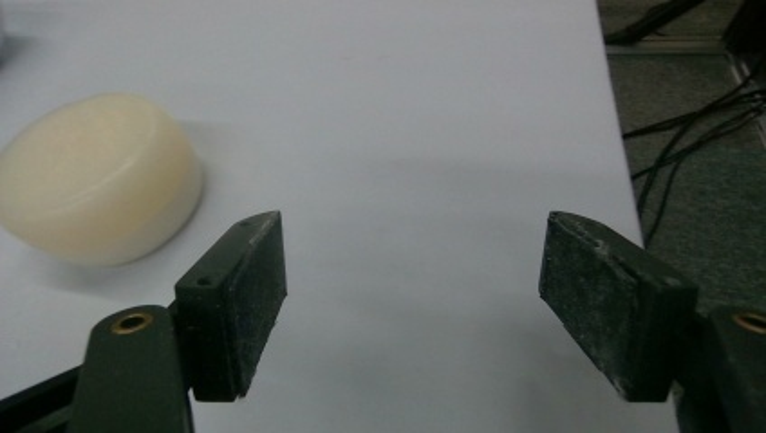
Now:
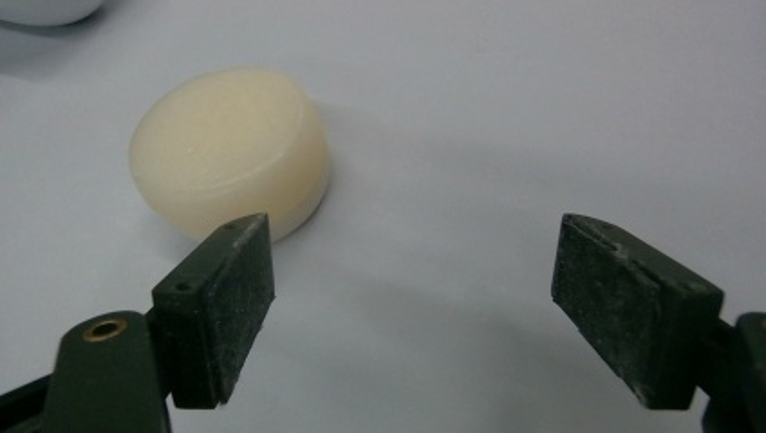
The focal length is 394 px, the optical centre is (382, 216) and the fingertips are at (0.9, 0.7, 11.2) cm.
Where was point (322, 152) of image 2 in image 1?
[188, 164]
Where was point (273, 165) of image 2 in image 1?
[123, 176]
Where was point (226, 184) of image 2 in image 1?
[75, 199]
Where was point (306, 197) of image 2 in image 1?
[167, 206]
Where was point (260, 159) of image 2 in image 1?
[109, 172]
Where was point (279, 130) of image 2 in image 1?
[130, 145]
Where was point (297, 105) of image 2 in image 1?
[149, 120]
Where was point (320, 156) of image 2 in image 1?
[183, 166]
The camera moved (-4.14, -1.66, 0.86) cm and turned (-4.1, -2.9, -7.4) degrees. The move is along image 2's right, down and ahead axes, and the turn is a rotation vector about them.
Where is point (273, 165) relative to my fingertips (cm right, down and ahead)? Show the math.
Same point in image 1: (123, 176)
Lens distortion: small
With the camera's turn undone = (123, 176) rotated by (4.1, 2.9, 7.4) degrees = (156, 118)
Disparity in x = 156 - 273 = -117 px
Pixels from centre = 156 - 382 = -226 px
Depth = (focal length * move right - pixels from centre * move ahead) / disparity = (394 * (-4.14) - (-226) * 0.86) / (-117) = (-1631.16 - (-194.36)) / (-117) = -1436.8 / (-117) = 12.3 cm
Right of the camera = (x - centre x) * depth / focal length = (273 - 382) * 12.3 / 394 = -3.4 cm
Down from the camera = (y - centre y) * depth / focal length = (165 - 216) * 12.3 / 394 = -1.6 cm
From the fingertips = (right, down, depth) - fingertips = (-3.4, -1.6, 12.3) - (0.9, 0.7, 11.2) = (-4.3, -2.3, 1.1) cm
Between the fingers? no
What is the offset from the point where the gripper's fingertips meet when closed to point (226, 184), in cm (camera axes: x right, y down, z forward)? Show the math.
Same point in image 1: (75, 199)
Lens distortion: small
With the camera's turn undone = (75, 199) rotated by (4.1, 2.9, 7.4) degrees = (110, 135)
Disparity in x = 110 - 226 = -116 px
Pixels from centre = 110 - 382 = -272 px
Depth = (focal length * move right - pixels from centre * move ahead) / disparity = (394 * (-4.14) - (-272) * 0.86) / (-116) = (-1631.16 - (-233.92)) / (-116) = -1397.24 / (-116) = 12.0 cm
Right of the camera = (x - centre x) * depth / focal length = (226 - 382) * 12.0 / 394 = -4.8 cm
Down from the camera = (y - centre y) * depth / focal length = (184 - 216) * 12.0 / 394 = -1.0 cm
From the fingertips = (right, down, depth) - fingertips = (-4.8, -1.0, 12.0) - (0.9, 0.7, 11.2) = (-5.7, -1.7, 0.8) cm
Between the fingers? no
